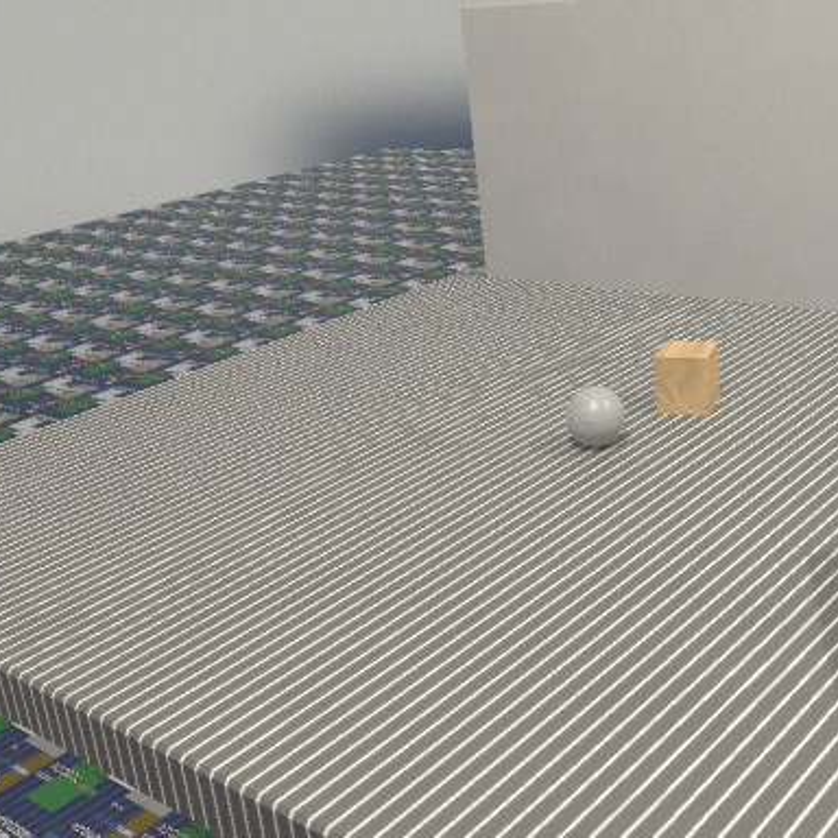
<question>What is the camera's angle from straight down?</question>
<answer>Roughly 70°</answer>
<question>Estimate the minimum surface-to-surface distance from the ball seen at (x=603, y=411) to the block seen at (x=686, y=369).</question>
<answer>Roughly 4.0 cm</answer>
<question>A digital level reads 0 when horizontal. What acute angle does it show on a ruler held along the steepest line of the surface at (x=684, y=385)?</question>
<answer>Roughly 90°</answer>
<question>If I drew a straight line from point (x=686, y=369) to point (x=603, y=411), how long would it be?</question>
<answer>Roughly 7.3 cm</answer>
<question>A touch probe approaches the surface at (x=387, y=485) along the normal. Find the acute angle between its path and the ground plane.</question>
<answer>Roughly 90°</answer>
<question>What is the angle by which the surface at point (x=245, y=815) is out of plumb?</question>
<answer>Roughly 0°</answer>
